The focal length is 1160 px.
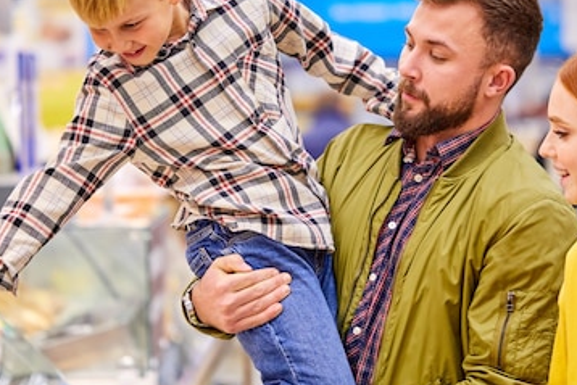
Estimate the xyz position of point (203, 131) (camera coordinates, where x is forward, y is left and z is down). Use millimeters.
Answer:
(1915, 140, -101)

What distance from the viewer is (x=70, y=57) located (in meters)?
10.3

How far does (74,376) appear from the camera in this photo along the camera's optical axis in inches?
178

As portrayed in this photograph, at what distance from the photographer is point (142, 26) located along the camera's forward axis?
1.80m

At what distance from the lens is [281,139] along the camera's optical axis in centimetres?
196

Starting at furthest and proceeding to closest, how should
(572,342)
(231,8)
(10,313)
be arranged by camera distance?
(10,313) → (231,8) → (572,342)

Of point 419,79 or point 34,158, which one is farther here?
point 34,158

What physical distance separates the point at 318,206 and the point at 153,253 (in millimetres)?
2937

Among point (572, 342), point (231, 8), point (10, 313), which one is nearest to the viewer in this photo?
point (572, 342)

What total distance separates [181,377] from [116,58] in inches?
143

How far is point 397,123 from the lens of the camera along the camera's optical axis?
6.23ft

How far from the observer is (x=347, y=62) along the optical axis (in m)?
2.13

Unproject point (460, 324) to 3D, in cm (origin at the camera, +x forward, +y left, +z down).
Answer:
(185, -27, 21)

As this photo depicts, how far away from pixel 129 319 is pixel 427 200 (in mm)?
2937

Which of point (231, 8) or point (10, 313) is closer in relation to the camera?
point (231, 8)

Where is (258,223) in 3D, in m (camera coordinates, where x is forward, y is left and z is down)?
(1.91, 0.05, 0.05)

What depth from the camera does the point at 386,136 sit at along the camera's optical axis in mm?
2089

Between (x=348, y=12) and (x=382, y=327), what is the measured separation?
11538 mm

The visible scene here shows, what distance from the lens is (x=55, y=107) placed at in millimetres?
9362

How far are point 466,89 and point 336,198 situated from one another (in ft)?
1.06

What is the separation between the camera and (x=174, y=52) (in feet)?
6.29

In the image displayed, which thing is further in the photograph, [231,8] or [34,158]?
[34,158]

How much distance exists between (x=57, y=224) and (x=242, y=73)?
0.40 m
